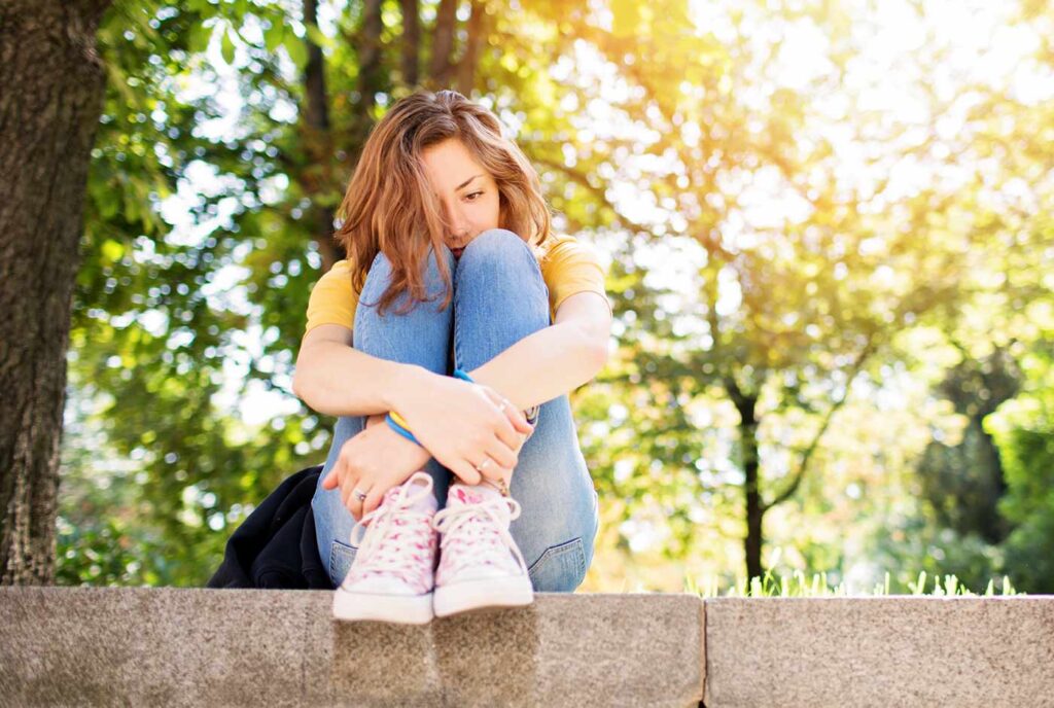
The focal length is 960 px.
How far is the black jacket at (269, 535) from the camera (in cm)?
203.5
